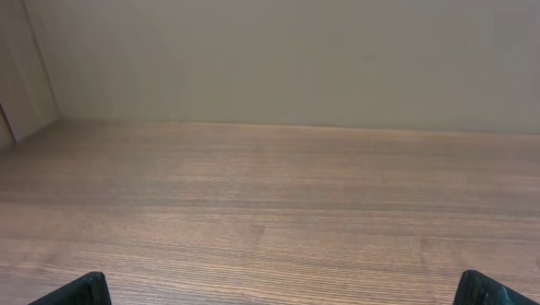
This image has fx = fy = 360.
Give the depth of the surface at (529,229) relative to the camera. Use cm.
36.6 centimetres
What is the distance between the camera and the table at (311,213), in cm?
41.3 centimetres
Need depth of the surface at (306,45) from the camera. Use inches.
23.2 inches
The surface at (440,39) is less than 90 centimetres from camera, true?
Yes
